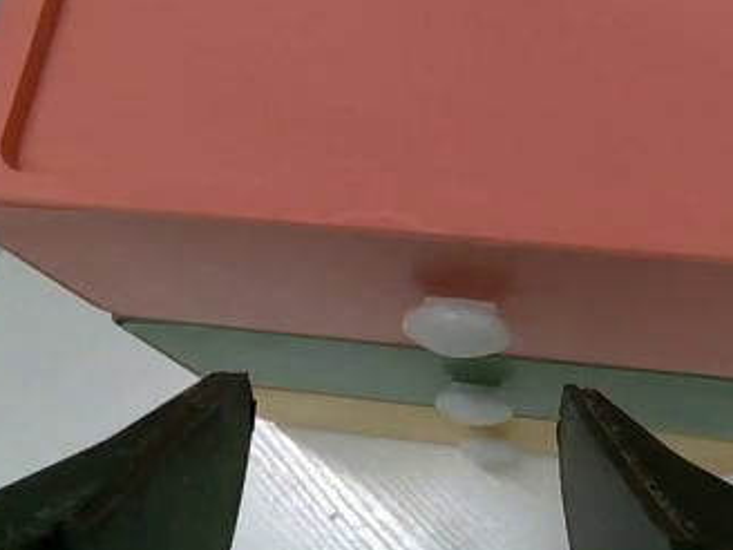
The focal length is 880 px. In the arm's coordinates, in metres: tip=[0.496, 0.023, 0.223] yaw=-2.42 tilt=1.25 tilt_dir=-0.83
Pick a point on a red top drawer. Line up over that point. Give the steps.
Red top drawer: at (635, 52)
Spot straight below the gripper: (449, 537)
Error right in the image ~ 0.042 m
Error up in the image ~ 0.059 m
Image right, in the arm's axes = (cos(yaw), sin(yaw)) = (cos(-2.42), sin(-2.42)) = (-0.751, -0.661)
Image up, in the arm's axes = (-sin(yaw), cos(yaw)) = (0.661, -0.751)
Move = error right * image right + error up * image up = 0.042 * (-0.751, -0.661) + 0.059 * (0.661, -0.751) = (0.007, -0.072) m
New position = tip + move = (0.496, 0.023) + (0.007, -0.072) = (0.503, -0.049) m
Length of the move = sqrt(0.007**2 + (-0.072)**2) = 0.072 m
Lined up before the move (within 0.02 m)? 0.072 >= 0.02, so no
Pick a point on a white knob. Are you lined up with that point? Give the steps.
White knob: at (445, 325)
Spot straight below the gripper: (449, 537)
Error right in the image ~ 0.008 m
Error up in the image ~ 0.020 m
Image right, in the arm's axes = (cos(yaw), sin(yaw)) = (cos(-2.42), sin(-2.42)) = (-0.751, -0.661)
Image up, in the arm's axes = (-sin(yaw), cos(yaw)) = (0.661, -0.751)
Move = error right * image right + error up * image up = 0.008 * (-0.751, -0.661) + 0.020 * (0.661, -0.751) = (0.007, -0.020) m
New position = tip + move = (0.496, 0.023) + (0.007, -0.020) = (0.503, 0.003) m
Length of the move = sqrt(0.007**2 + (-0.020)**2) = 0.021 m
Lined up (within 0.02 m)? 0.021 >= 0.02, so no
